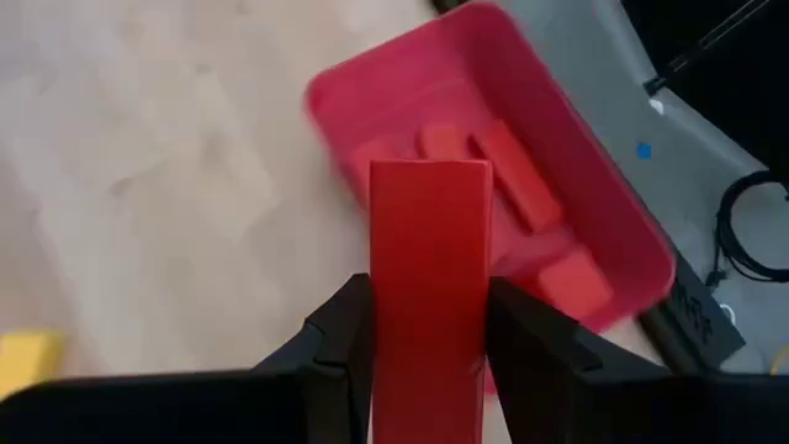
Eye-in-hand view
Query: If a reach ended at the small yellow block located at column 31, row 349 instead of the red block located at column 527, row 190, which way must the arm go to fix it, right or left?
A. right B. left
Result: A
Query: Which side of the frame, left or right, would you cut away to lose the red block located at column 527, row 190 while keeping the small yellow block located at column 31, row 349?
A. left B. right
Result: B
